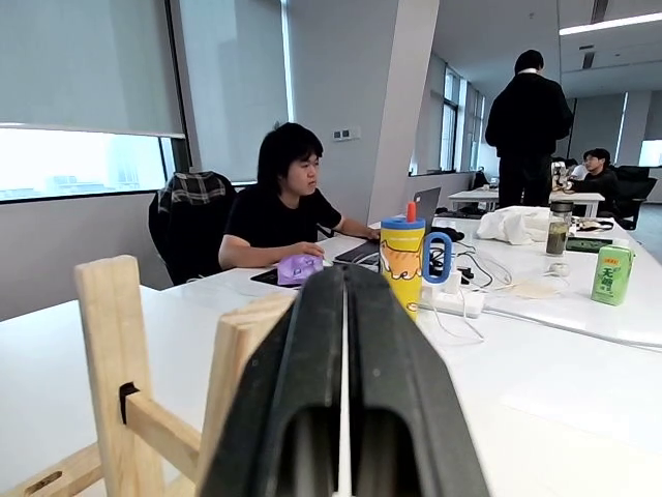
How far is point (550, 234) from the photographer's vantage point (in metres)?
1.060

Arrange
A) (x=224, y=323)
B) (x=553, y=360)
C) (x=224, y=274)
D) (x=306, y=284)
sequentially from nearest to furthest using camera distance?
(x=306, y=284) → (x=224, y=323) → (x=553, y=360) → (x=224, y=274)

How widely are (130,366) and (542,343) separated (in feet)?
1.988

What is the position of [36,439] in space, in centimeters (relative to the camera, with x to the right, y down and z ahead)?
(-34.8, 20.4, 35.8)

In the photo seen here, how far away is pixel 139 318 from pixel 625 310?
86.8cm

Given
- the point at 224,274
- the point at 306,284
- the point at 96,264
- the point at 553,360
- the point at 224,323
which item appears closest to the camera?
the point at 306,284

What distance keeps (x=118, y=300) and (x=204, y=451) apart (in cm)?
14.3

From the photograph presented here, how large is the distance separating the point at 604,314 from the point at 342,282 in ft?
2.572

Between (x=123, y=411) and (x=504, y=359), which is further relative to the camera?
(x=504, y=359)

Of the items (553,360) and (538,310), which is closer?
(553,360)

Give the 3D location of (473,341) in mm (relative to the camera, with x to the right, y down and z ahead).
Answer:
(244, 137, 558)

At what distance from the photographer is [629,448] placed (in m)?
0.330

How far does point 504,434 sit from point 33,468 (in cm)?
51.0

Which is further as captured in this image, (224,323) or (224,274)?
(224,274)

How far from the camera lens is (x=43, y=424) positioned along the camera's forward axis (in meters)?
0.383

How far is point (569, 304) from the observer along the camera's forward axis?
687 mm

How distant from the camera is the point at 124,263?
0.236 metres

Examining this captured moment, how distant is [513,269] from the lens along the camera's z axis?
947 mm

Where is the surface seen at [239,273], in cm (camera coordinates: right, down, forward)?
(-30.1, 3.2, 98.0)

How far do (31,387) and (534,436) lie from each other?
2.214 ft

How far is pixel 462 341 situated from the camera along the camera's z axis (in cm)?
55.9

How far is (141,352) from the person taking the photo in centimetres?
24.3

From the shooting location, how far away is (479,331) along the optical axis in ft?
1.938
